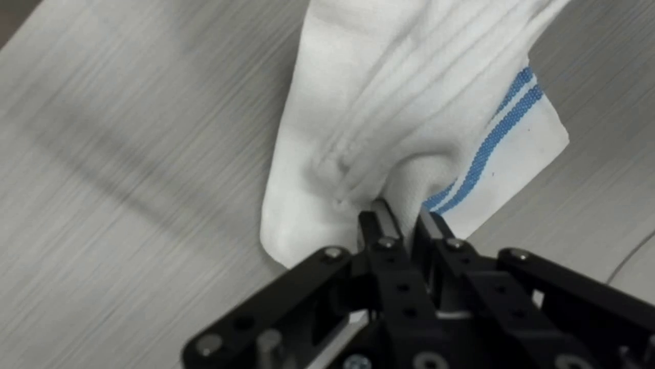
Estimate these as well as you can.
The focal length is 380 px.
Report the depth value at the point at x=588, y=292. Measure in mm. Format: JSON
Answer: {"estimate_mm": 106}
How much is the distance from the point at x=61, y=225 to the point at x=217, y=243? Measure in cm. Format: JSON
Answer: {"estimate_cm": 7.5}
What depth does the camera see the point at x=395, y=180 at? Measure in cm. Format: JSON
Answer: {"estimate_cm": 16.2}
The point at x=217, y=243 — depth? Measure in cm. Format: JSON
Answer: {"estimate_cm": 21.2}
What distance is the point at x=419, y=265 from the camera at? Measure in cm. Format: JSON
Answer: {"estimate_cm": 14.7}
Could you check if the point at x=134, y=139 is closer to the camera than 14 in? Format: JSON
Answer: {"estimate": true}
